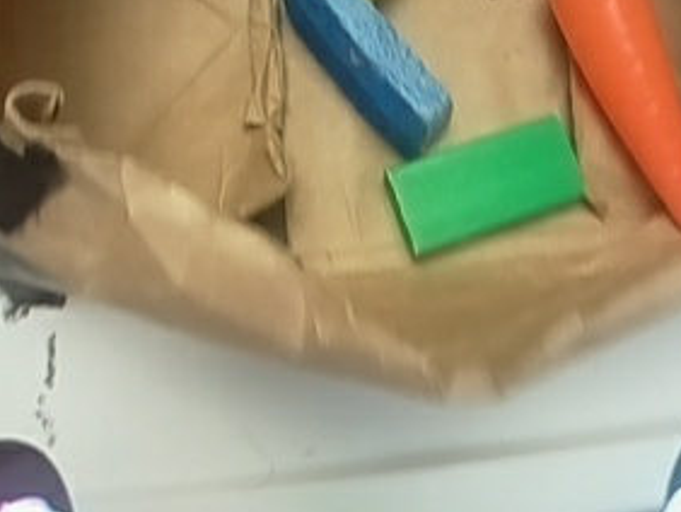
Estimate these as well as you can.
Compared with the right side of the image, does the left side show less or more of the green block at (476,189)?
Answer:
less
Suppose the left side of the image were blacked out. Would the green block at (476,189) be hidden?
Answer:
no
